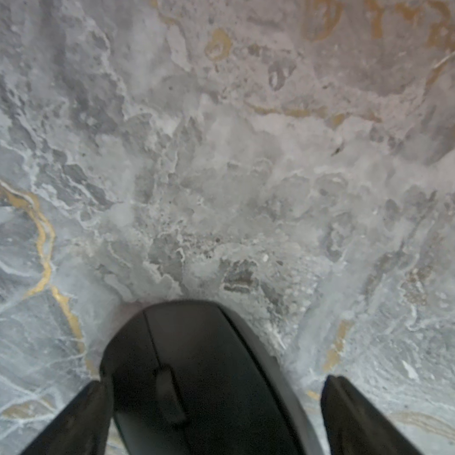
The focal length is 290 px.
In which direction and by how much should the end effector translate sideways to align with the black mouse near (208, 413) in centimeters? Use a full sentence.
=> The off-center distance of the black mouse near (208, 413) from the gripper centerline is 0.3 cm to the left.
